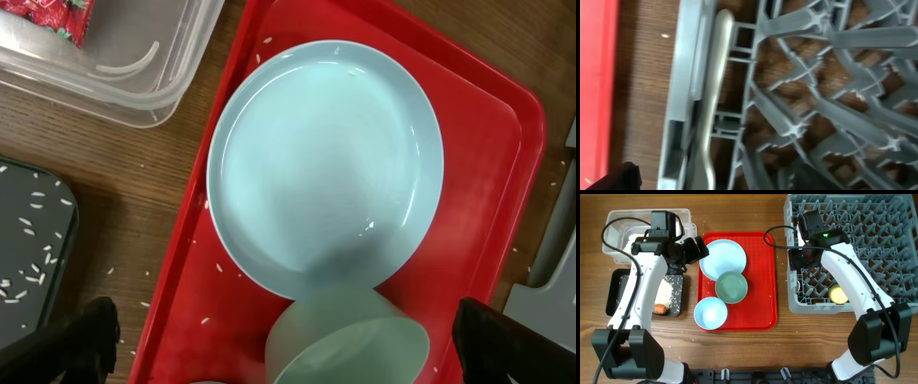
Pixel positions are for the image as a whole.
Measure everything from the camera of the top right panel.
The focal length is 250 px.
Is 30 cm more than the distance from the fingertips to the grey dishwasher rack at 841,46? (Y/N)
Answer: Y.
